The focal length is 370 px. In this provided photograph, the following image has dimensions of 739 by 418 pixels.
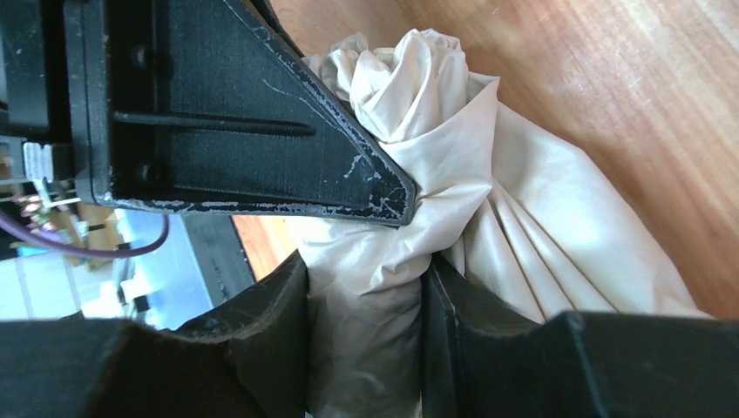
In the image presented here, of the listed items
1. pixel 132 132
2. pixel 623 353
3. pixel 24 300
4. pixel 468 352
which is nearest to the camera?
pixel 623 353

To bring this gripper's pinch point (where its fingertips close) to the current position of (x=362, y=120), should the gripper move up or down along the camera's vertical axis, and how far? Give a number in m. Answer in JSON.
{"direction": "up", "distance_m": 0.041}

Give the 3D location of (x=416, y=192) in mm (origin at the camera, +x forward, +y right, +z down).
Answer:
(104, 14, -4)

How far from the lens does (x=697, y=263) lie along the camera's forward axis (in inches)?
3.58

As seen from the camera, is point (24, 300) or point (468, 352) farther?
point (24, 300)

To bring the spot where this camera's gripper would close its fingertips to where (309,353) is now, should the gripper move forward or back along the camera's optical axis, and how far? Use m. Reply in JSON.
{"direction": "back", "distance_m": 0.033}

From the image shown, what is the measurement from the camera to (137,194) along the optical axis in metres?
0.099

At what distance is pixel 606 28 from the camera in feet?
0.311

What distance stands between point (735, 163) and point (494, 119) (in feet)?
0.175

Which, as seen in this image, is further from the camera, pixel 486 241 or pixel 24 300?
pixel 24 300

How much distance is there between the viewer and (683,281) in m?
0.094

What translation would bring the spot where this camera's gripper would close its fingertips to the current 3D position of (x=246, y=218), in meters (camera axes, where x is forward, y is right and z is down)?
(0.141, -0.087, -0.009)

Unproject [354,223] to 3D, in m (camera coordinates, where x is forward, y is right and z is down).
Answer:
(0.108, -0.003, 0.005)

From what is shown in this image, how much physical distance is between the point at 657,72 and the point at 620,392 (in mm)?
89

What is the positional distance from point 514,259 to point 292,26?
0.528ft

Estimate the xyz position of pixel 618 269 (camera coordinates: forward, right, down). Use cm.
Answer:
(9.8, 6.7, 1.7)

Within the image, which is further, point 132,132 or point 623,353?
point 132,132

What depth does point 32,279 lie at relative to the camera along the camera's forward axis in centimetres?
320.8

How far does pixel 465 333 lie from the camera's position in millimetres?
67

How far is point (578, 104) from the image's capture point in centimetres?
10.3

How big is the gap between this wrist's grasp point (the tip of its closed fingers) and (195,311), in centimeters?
37.5

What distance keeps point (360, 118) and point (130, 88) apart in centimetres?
5.9

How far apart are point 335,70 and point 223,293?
306 mm

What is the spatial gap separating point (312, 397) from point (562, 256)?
8.6cm

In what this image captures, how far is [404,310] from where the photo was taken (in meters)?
0.110

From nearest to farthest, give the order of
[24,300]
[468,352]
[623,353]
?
[623,353] → [468,352] → [24,300]

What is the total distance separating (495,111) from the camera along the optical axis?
4.13 inches
